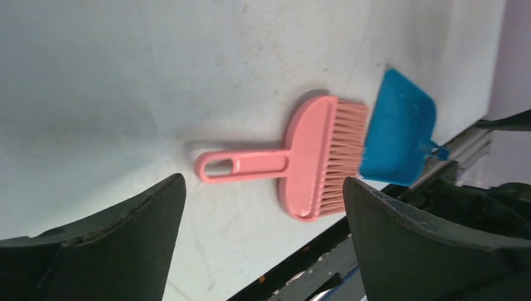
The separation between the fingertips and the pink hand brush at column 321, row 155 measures 4.5 inches.
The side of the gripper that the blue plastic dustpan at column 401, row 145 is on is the right.
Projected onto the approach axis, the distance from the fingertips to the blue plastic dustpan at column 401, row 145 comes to 5.9 inches.
